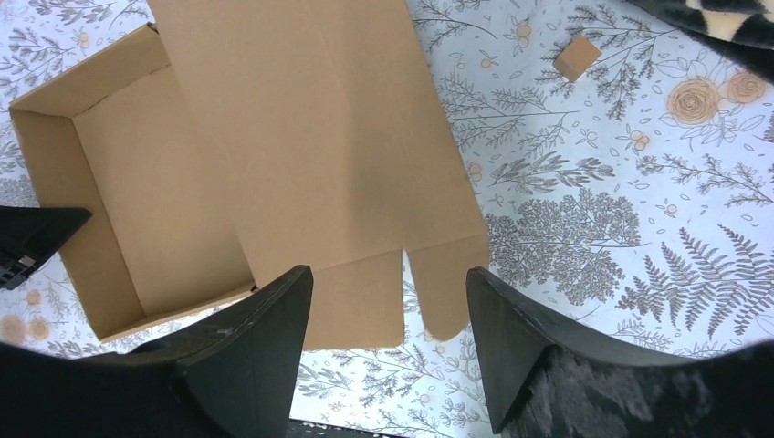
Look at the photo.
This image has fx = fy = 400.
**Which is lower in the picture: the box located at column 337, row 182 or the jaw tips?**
the jaw tips

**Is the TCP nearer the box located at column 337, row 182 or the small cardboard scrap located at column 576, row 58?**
the box

